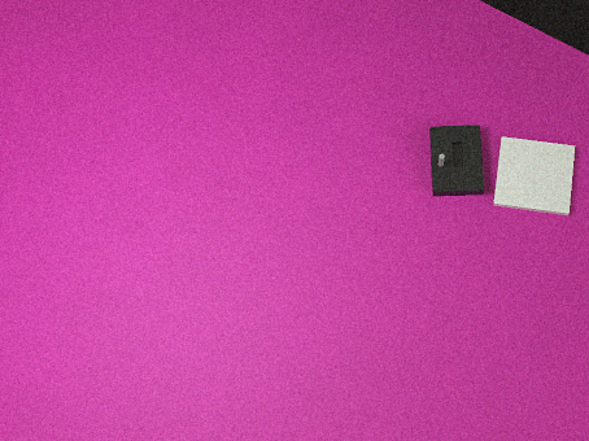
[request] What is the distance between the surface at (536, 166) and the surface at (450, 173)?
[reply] 9 centimeters.
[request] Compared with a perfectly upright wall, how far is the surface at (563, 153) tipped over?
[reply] 90°.
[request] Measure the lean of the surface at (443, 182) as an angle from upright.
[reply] 90°.
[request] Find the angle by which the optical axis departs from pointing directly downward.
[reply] 20°.
